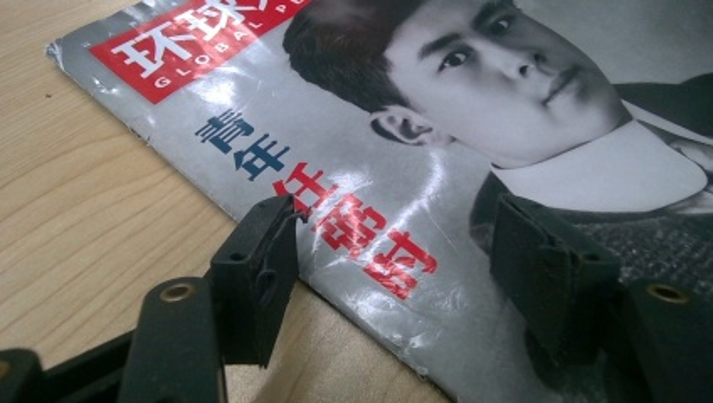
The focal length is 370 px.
(1) Could you estimate how far the spot at (512, 356) is from the camera?
A. 0.058 metres
B. 0.039 metres
C. 0.086 metres
Solution: C. 0.086 metres
(2) How far does the spot at (574, 128) lie from the point of view of this shot?
A. 0.042 metres
B. 0.074 metres
C. 0.130 metres
Solution: C. 0.130 metres
(3) Camera distance of the spot at (421, 281)?
A. 0.069 metres
B. 0.099 metres
Solution: B. 0.099 metres
(4) The spot at (217, 182) is how far from the camera?
A. 0.118 metres
B. 0.210 metres
C. 0.066 metres
D. 0.376 metres
Solution: A. 0.118 metres
